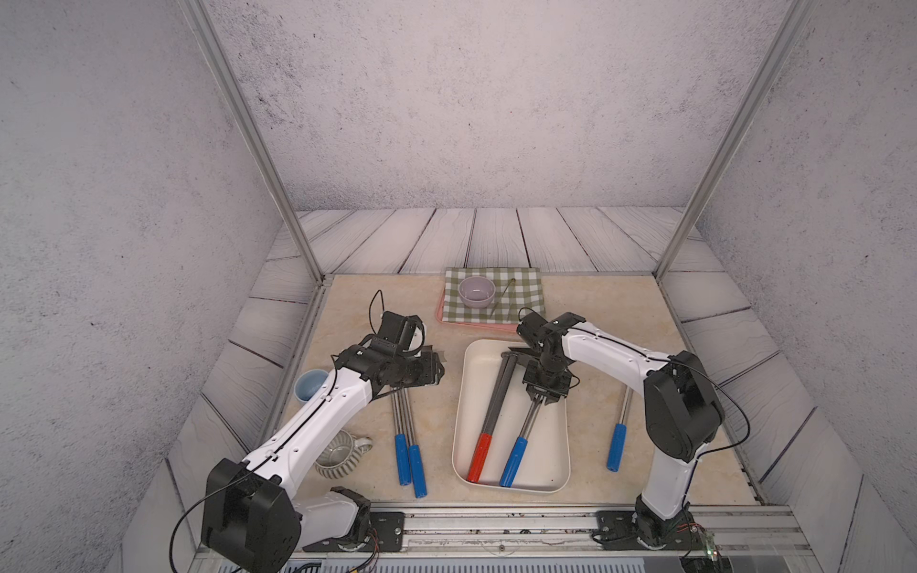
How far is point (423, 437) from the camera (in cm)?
88.2
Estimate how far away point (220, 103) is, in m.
0.80
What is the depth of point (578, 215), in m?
1.10
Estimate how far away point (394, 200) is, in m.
1.07
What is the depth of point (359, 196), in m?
1.05
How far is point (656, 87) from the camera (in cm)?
83.8
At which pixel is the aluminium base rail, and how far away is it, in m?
(431, 533), 0.758 m
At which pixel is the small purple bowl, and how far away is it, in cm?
(476, 291), 114.0 cm
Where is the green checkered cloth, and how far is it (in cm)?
(509, 283), 119.5 cm
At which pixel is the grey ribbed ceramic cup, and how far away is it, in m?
(339, 462), 0.770 m
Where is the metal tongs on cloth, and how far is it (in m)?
(512, 282), 1.200 m
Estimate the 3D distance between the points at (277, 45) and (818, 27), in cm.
108.8
